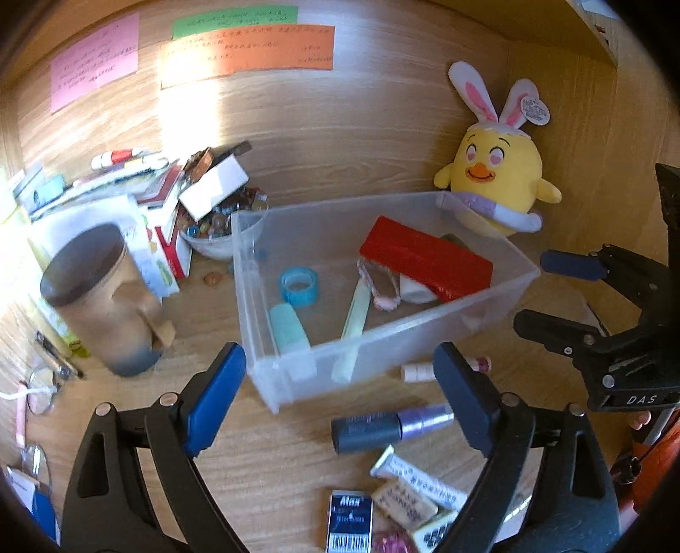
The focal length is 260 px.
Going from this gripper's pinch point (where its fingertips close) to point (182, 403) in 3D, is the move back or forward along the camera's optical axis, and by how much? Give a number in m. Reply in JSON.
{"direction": "back", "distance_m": 0.063}

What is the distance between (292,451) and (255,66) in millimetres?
375

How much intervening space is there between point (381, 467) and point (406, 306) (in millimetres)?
157

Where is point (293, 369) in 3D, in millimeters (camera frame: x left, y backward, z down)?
(25, -134, 51)

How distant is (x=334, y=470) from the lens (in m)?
0.143

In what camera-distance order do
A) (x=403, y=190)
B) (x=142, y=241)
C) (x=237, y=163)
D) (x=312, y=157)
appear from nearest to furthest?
1. (x=142, y=241)
2. (x=237, y=163)
3. (x=312, y=157)
4. (x=403, y=190)

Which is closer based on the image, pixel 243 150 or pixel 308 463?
pixel 308 463

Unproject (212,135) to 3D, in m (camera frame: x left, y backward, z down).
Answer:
(0.154, -0.256, -0.168)

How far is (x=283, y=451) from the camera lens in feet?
0.493

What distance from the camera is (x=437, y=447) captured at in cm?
15.4

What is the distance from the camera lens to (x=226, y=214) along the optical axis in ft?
0.834

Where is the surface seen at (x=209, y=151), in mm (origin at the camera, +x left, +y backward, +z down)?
(136, -226, -129)

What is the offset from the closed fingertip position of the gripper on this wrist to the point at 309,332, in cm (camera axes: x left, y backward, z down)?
(2.7, -9.6, 1.6)

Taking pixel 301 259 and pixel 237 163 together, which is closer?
pixel 237 163

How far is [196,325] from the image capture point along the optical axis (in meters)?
0.224

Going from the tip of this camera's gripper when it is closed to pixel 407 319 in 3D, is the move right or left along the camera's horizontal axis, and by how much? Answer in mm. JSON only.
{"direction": "right", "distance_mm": 41}

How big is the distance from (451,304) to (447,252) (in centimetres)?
8.6

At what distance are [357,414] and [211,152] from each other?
28.0 cm

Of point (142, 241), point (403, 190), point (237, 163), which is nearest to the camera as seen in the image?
point (142, 241)

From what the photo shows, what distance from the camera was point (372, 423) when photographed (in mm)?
148

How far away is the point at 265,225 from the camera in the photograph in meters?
0.245

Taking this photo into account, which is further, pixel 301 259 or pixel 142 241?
pixel 301 259

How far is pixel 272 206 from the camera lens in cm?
34.8

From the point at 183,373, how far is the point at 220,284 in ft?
0.363

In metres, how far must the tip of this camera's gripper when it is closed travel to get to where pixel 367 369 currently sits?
0.063

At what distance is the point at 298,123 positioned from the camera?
0.287 meters

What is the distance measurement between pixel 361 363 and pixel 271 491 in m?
0.113
